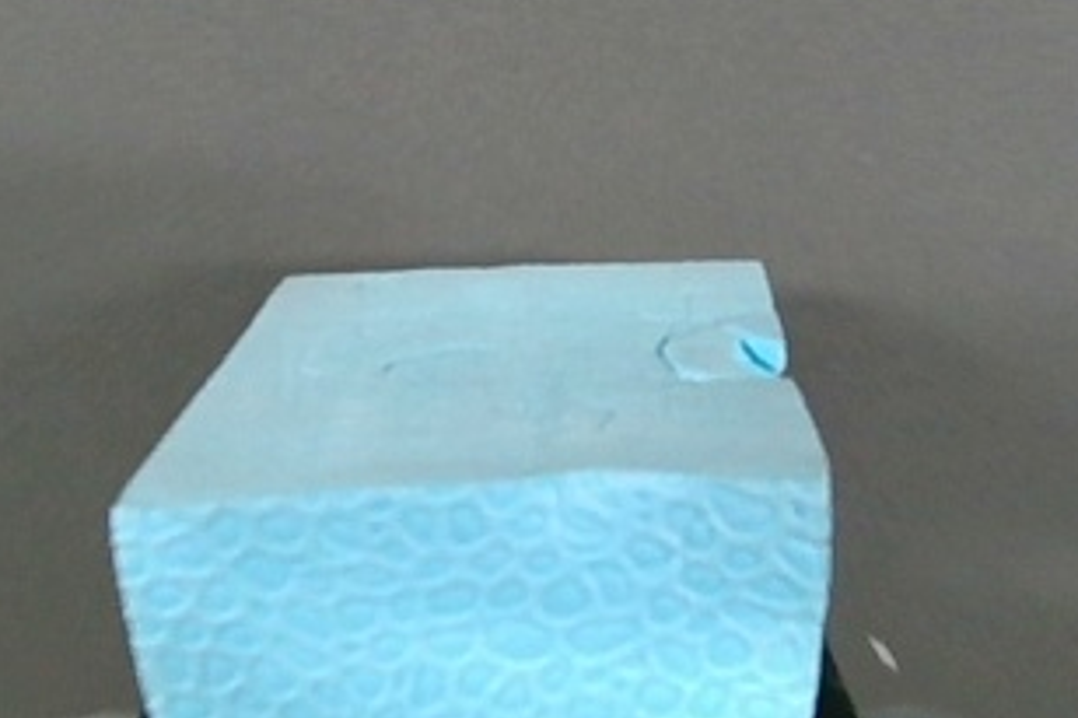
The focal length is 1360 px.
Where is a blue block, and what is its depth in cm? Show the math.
Pixel: (477, 548)
Endpoints: (131, 637), (820, 637)
Apparent size = 820 - 131 = 689 px
Real size ≈ 5.9 cm
Distance from the camera = focal length × real size / apparent size = 1360 × 5.9 / 689 = 11.6 cm
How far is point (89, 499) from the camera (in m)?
0.205
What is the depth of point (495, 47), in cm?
19.4
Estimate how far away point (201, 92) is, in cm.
19.6
